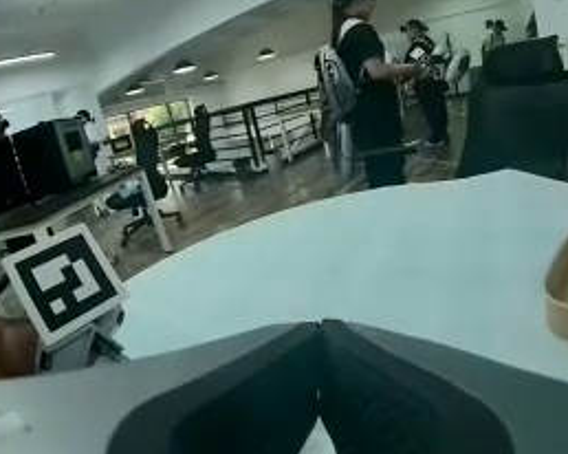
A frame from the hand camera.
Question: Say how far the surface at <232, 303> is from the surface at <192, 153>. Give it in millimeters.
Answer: 4593

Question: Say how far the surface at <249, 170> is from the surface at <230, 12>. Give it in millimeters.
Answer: 2208

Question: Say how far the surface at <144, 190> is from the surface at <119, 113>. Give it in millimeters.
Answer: 3276

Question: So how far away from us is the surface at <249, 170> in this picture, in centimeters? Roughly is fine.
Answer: 480

